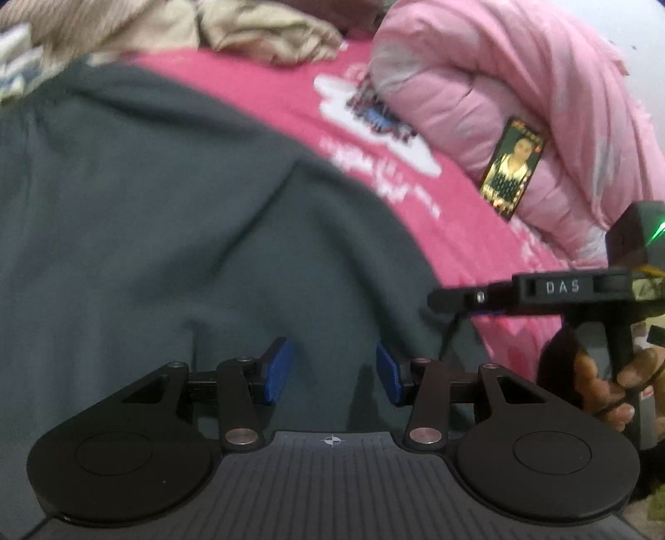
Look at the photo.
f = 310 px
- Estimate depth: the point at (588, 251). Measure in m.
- The depth is 0.432 m.
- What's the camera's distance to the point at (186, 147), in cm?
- 19.7 cm.
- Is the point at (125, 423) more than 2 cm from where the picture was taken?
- yes
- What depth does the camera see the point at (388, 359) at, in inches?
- 4.4 in.
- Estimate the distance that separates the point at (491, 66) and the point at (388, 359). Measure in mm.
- The distance is about 452 mm.
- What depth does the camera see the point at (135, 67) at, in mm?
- Somewhere near 197 mm.
